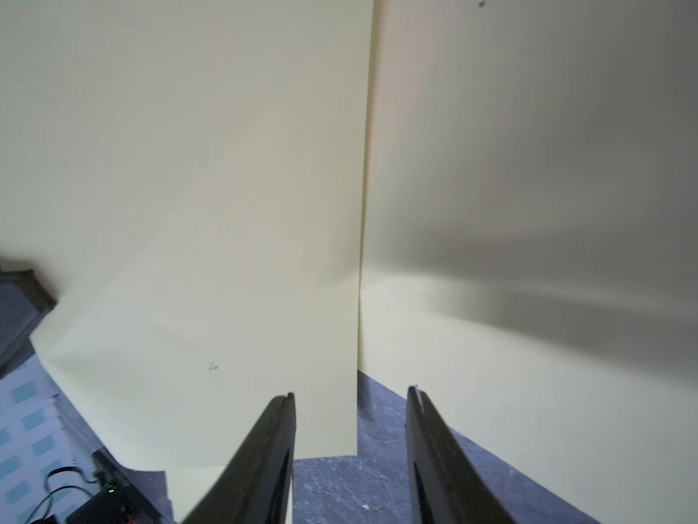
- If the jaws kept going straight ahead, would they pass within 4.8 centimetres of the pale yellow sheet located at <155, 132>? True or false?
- False
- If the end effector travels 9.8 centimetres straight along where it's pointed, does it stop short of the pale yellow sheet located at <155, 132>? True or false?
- False
